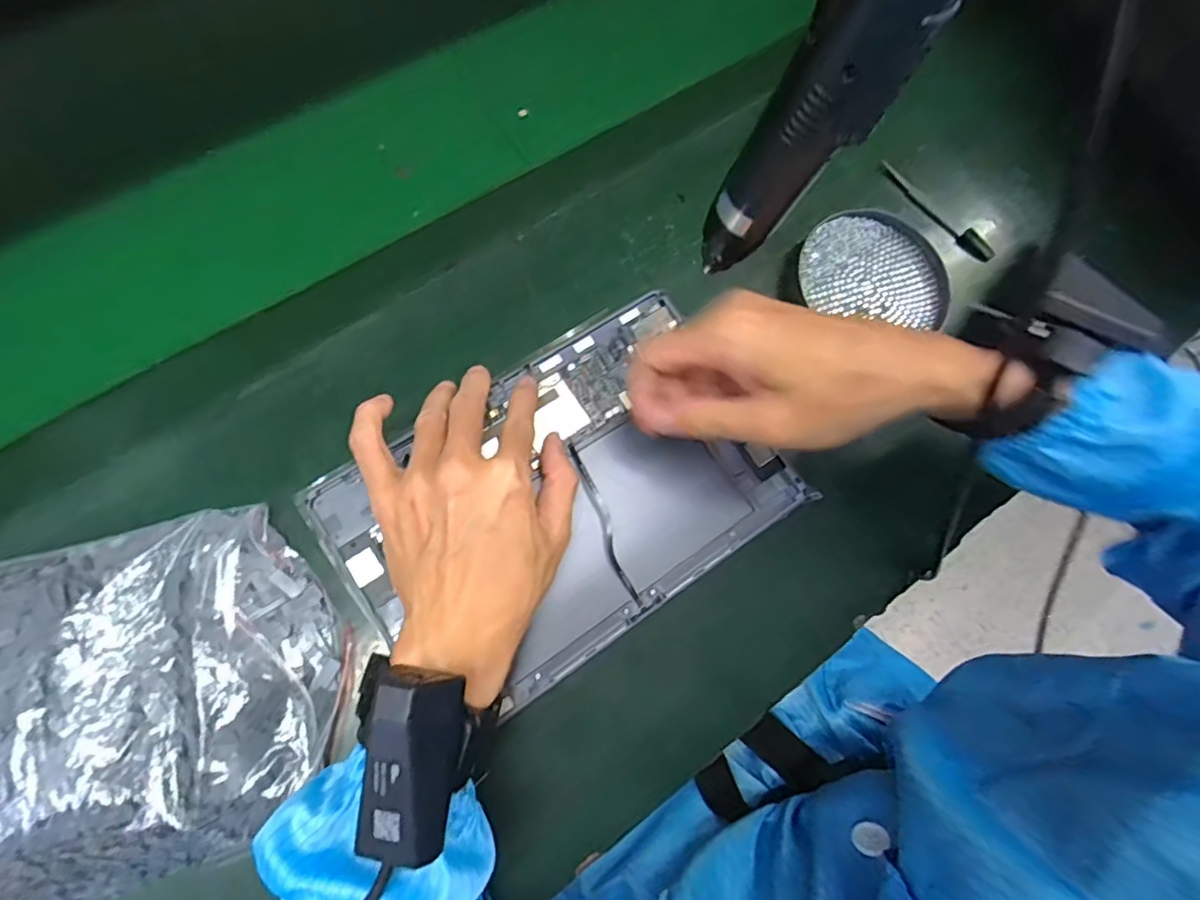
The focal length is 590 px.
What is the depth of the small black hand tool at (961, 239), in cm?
46.2
